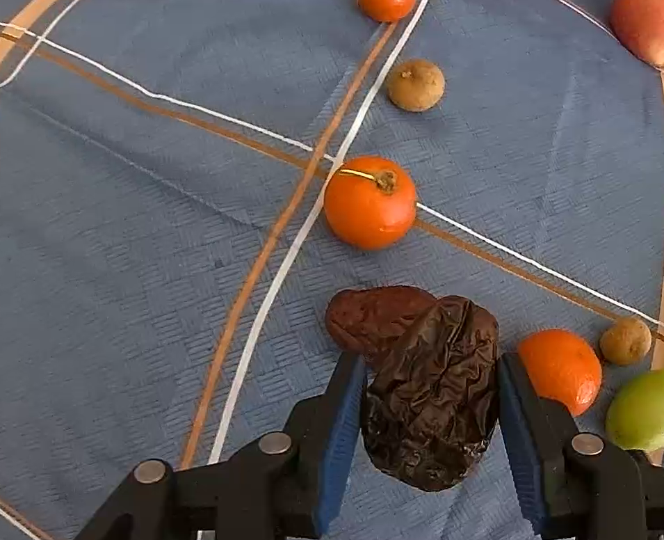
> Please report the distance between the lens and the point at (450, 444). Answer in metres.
0.100
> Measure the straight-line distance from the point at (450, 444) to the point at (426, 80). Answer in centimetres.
15.5
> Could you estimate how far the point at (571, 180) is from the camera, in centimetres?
19.6
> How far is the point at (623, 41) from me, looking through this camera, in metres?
0.236
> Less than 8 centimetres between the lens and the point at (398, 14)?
Nope.
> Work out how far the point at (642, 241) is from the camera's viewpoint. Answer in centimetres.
19.3
